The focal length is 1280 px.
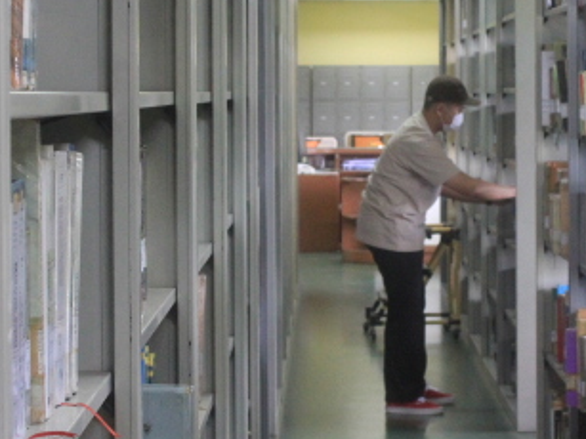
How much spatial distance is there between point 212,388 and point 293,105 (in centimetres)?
624

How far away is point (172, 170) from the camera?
7.90 ft

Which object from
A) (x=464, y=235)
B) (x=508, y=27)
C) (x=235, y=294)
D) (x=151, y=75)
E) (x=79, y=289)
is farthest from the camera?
(x=464, y=235)

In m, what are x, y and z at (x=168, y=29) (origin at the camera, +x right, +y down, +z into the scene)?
(-0.23, -0.36, 2.40)

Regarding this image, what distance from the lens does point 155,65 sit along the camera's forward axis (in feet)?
7.85

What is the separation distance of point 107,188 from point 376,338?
6823 mm

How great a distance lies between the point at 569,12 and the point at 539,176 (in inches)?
38.4

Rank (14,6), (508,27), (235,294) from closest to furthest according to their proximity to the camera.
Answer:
(14,6), (235,294), (508,27)

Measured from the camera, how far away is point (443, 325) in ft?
29.3

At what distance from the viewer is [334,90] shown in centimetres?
1827

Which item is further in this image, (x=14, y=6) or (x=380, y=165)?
(x=380, y=165)

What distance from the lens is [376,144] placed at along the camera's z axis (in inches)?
616

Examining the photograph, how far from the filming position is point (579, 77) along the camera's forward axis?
174 inches

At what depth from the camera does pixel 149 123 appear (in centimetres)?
242

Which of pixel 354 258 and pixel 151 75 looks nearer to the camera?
pixel 151 75

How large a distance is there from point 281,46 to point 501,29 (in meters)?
1.45

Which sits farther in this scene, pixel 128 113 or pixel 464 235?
pixel 464 235

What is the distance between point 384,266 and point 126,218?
15.4ft

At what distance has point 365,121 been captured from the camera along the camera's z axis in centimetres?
1827

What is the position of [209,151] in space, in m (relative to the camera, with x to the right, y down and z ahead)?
(-0.21, -0.17, 3.27)

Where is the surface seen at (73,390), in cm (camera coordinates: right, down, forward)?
(-29, 22, 172)

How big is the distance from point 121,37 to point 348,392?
541 cm

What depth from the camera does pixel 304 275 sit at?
11.9 meters
